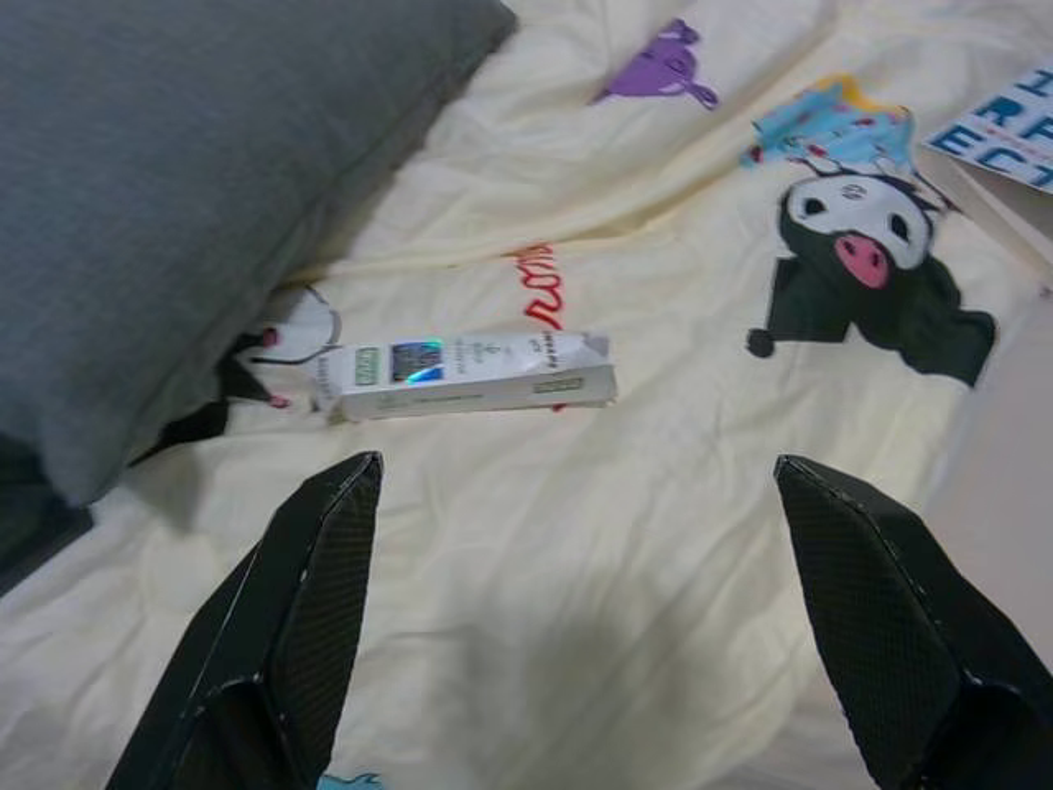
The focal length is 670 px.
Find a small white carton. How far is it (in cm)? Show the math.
Location: (463, 374)
Opposite edges: (313, 382), (612, 366)
Apparent size = √((612 - 313)² + (382 - 366)²) = 299 px
Physical size ≈ 14.3 cm
Distance from the camera = focal length × physical size / apparent size = 670 × 14.3 / 299 = 32.0 cm
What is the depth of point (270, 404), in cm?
34.1
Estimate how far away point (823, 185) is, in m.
0.46
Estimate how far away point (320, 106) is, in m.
0.34
